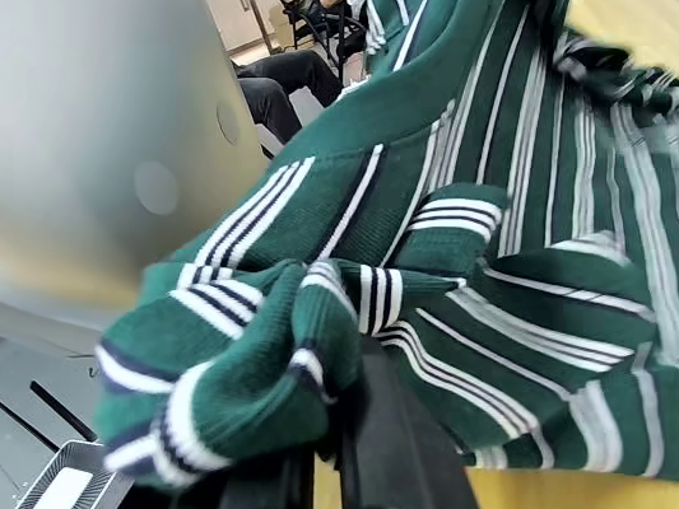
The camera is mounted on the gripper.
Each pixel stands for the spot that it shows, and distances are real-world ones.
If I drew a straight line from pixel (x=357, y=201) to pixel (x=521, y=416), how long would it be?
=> 103 mm
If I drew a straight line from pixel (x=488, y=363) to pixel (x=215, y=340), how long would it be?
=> 112 mm
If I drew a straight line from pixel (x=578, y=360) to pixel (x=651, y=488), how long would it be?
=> 54 mm
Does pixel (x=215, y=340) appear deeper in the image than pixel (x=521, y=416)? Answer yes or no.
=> no
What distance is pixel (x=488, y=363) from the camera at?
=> 142 mm
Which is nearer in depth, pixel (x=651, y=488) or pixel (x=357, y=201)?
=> pixel (x=357, y=201)
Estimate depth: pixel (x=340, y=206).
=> 104 mm
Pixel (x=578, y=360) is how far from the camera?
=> 143 mm
